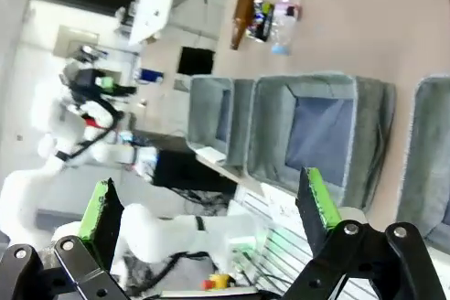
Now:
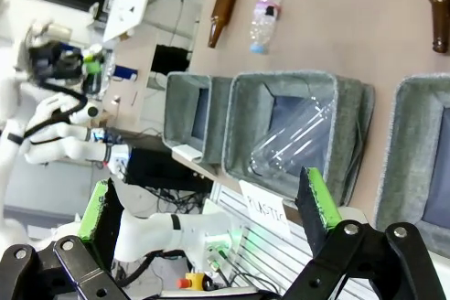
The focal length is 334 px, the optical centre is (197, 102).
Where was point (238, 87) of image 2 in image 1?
[259, 89]
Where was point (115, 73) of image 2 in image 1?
[142, 76]
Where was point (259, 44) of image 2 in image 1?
[280, 45]
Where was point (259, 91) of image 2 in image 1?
[281, 92]
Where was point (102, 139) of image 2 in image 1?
[130, 142]
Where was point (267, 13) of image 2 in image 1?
[288, 13]
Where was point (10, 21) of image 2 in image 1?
[37, 28]
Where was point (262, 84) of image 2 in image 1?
[285, 85]
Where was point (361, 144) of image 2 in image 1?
[383, 146]
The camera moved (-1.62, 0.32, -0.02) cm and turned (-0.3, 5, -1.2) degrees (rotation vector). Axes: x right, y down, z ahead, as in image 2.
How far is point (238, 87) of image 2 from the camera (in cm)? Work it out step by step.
Same point in image 1: (259, 89)
Lens distortion: small
Corrected for the turn = (259, 89) rotated by (0.3, -5, 1.2) degrees = (230, 88)
Disparity in x = 230 − 238 = -8 px, too small to triangulate
Estimated depth ≈ 70.6 cm
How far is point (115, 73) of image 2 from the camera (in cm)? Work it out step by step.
Same point in image 1: (142, 76)
Lens distortion: small
Corrected for the turn = (142, 76) rotated by (0.3, -5, 1.2) degrees = (112, 72)
Disparity in x = 112 − 115 = -3 px, too small to triangulate
Estimated depth ≈ 190.2 cm
